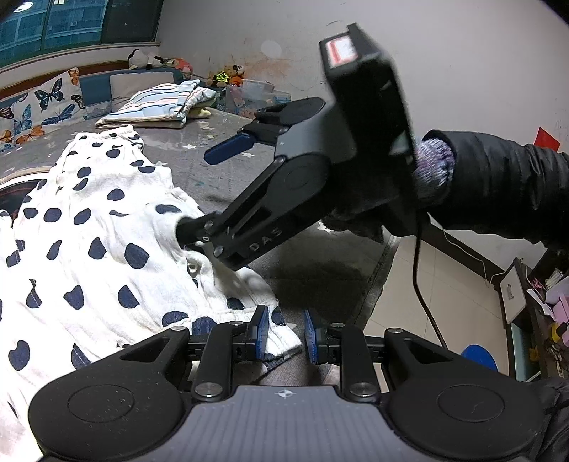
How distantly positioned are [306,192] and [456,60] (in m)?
1.801

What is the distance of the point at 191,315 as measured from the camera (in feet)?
0.491

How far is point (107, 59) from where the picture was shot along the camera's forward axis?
1.599m

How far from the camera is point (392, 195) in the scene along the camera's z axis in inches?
6.44

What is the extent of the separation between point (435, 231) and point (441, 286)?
467 millimetres

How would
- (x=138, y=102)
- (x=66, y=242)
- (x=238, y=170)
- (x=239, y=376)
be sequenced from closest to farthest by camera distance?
(x=239, y=376), (x=66, y=242), (x=238, y=170), (x=138, y=102)

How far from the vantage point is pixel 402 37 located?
1.173 m

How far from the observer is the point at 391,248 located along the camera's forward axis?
0.944ft

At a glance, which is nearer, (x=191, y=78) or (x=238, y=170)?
(x=238, y=170)

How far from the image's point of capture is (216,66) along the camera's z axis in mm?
1907

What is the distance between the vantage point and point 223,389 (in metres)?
0.061

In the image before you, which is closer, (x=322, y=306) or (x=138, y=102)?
(x=322, y=306)

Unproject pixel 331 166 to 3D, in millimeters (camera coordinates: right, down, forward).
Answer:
(24, -45, 142)

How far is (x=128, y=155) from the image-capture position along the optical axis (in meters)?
0.301

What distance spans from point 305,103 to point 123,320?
0.698 feet

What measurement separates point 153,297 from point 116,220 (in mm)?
88

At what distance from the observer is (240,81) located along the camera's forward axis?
5.904 ft

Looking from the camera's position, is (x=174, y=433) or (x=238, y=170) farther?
(x=238, y=170)

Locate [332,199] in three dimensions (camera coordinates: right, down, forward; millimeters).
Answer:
(25, -27, 147)

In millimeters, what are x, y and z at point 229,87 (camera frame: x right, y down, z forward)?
(-420, -1156, 1625)

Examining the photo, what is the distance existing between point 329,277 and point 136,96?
64.0cm

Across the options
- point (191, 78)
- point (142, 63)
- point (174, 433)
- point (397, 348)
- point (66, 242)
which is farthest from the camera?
point (191, 78)

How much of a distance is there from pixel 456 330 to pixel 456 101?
4.528ft
